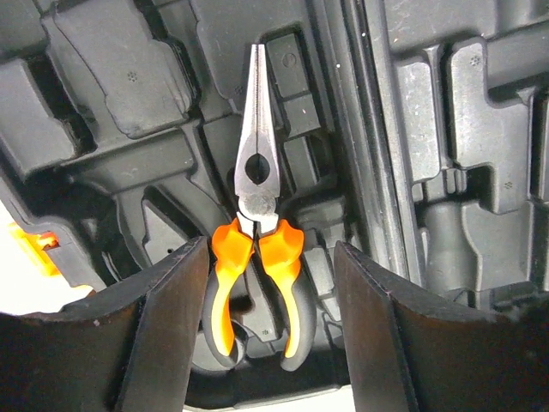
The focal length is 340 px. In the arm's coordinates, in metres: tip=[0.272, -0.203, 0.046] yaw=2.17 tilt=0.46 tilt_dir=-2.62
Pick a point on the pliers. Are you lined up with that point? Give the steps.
Pliers: at (258, 190)
Going straight down, the gripper lands at: (269, 245)
Offset right in the image ≈ -0.004 m
Offset up in the image ≈ 0.027 m
Image right, in the arm's axes = (cos(yaw), sin(yaw)) = (cos(2.17), sin(2.17)) = (-0.564, 0.826)
Image up, in the arm's axes = (-sin(yaw), cos(yaw)) = (-0.826, -0.564)
Move = offset right × image right + offset up × image up = -0.004 × (-0.564, 0.826) + 0.027 × (-0.826, -0.564) = (-0.020, -0.019) m
Target = tip + move = (0.272, -0.203) + (-0.020, -0.019) = (0.252, -0.222) m
Distance to move = √((-0.020)² + (-0.019)²) = 0.028 m
Lined up (within 0.02 m)? 0.028 ≥ 0.02, so no
